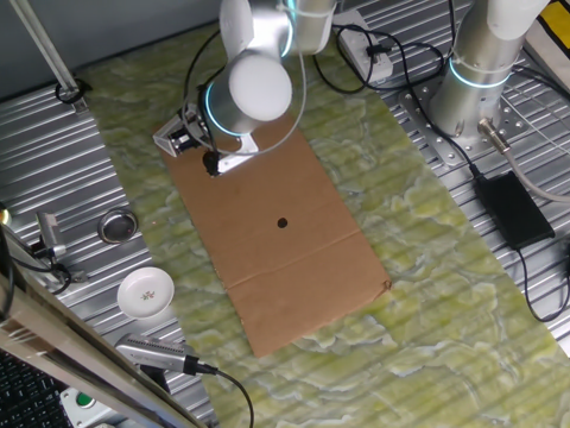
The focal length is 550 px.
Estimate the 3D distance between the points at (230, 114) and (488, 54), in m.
0.499
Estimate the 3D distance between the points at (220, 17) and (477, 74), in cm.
50.4
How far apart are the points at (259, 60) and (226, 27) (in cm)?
12.2
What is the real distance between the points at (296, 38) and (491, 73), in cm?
40.9
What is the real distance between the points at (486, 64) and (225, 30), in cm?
49.5
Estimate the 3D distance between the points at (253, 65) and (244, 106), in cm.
6.0
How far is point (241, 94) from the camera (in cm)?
76.8
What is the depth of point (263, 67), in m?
0.764
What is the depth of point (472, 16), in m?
0.990
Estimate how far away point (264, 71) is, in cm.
76.3
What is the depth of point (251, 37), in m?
0.805
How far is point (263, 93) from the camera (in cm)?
76.3
